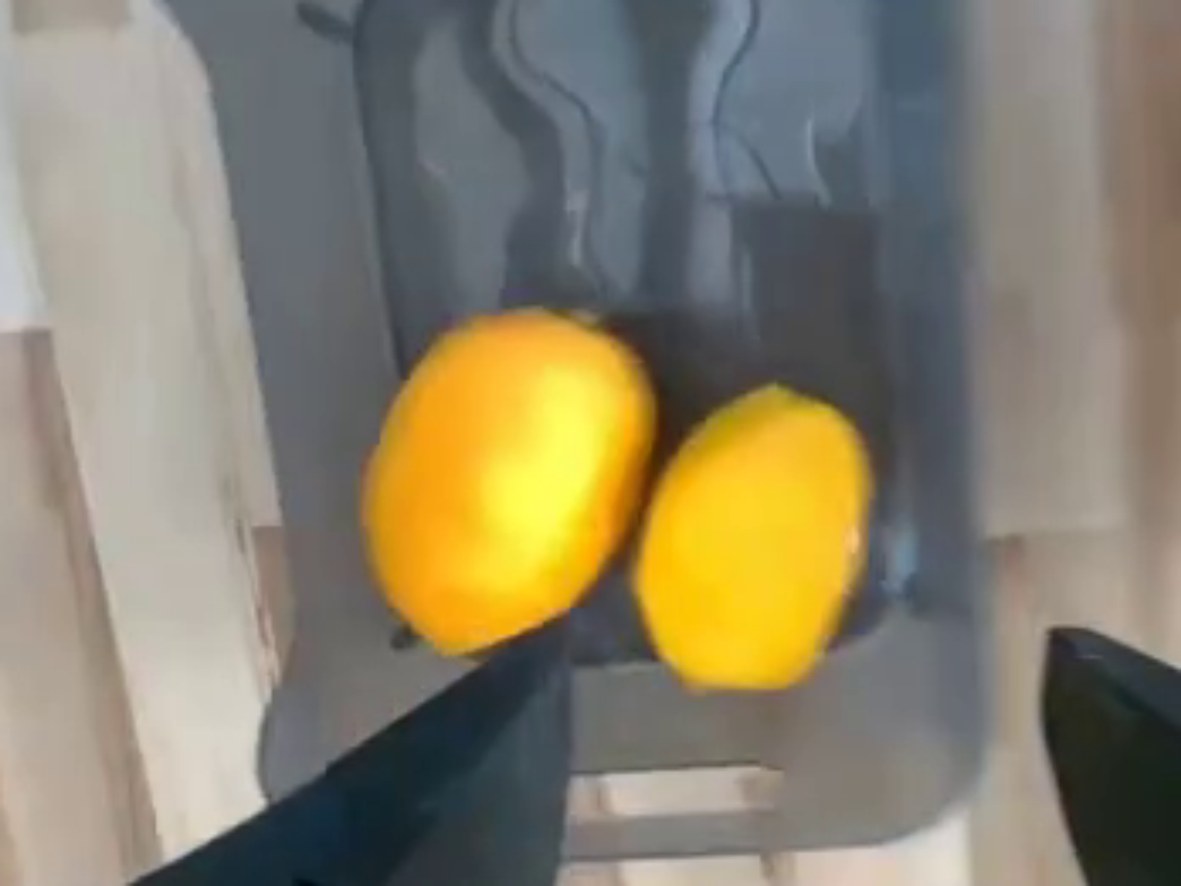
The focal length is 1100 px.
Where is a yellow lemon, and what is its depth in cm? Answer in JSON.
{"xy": [507, 470], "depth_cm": 21.9}
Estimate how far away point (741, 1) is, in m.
0.251
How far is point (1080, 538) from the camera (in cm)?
26.9
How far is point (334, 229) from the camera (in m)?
0.267
